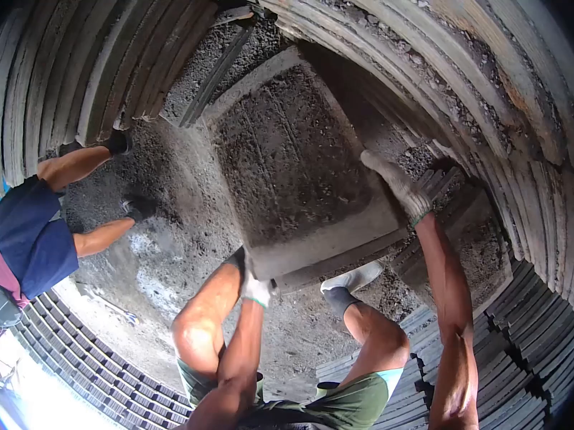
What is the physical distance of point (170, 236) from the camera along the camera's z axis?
99.6 centimetres

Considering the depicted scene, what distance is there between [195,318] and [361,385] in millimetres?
337

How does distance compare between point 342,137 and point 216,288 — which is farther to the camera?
point 216,288

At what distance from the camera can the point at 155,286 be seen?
46.56 inches

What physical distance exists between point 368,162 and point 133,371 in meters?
3.74

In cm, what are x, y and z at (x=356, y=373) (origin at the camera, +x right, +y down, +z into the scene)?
(14.4, 32.0, 34.5)

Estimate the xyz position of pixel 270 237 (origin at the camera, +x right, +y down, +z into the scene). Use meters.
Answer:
(-0.033, 0.044, 0.433)

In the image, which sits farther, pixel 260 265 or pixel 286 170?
pixel 260 265

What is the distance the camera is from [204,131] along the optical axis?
0.58m

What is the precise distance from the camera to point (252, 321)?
41.3 centimetres

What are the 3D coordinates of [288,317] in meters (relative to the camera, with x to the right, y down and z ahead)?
(0.011, 0.479, 0.952)

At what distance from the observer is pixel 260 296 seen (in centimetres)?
46.6

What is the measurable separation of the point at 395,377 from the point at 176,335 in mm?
414

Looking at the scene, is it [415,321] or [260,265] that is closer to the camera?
[260,265]

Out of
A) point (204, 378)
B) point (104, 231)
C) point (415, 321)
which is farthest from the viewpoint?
point (415, 321)

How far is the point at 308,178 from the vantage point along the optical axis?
39.5 cm

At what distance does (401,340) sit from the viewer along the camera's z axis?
0.32 m

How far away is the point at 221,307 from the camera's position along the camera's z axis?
1.368ft

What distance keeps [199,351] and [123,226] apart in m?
0.73

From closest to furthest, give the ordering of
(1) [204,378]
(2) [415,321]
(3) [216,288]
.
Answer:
1. (1) [204,378]
2. (3) [216,288]
3. (2) [415,321]

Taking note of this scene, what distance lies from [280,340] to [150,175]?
1065mm

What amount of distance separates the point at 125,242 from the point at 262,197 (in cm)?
114.4

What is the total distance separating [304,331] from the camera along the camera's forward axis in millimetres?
969
